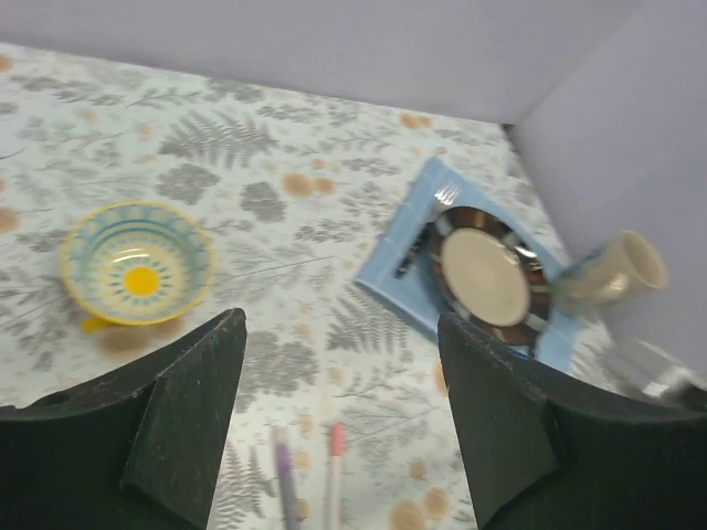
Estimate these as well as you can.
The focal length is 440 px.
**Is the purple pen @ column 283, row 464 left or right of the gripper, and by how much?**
Left 0.056 m.

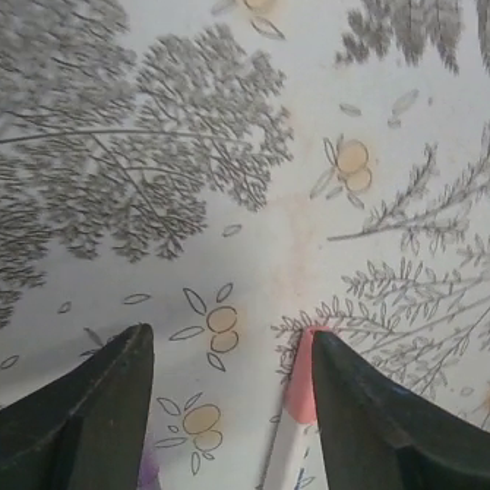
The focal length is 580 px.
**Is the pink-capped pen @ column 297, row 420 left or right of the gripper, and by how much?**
Right 0.022 m.

